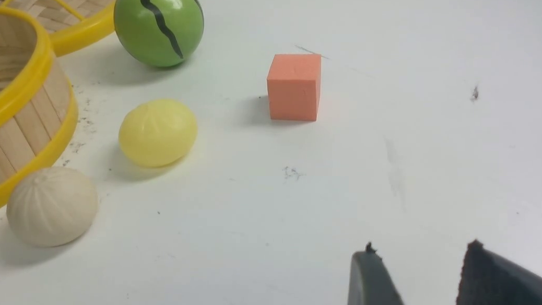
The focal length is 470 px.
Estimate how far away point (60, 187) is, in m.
0.28
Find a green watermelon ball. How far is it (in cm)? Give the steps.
Location: (159, 23)
Endpoints: (114, 21), (203, 21)
Span in pixels = 203 - 114 = 89 px
Physical span: about 7.1 cm
Distance = focal length * physical span / span in pixels = 470 * 7.1 / 89 = 37.5 cm
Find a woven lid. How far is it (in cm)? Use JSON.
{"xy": [69, 0], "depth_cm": 49.2}
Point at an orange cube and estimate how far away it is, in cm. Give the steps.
Location: (294, 76)
Endpoints: (293, 54), (293, 120)
Span in pixels = 120 - 54 = 66 px
Physical span: about 4.6 cm
Distance = focal length * physical span / span in pixels = 470 * 4.6 / 66 = 32.8 cm
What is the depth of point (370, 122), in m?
0.33
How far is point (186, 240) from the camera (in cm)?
27.7
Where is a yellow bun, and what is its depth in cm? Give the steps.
Location: (159, 127)
Endpoints: (120, 145), (195, 120)
Span in pixels = sqrt((195 - 120)^2 + (145 - 120)^2) = 79 px
Physical span: about 5.2 cm
Distance = focal length * physical span / span in pixels = 470 * 5.2 / 79 = 30.9 cm
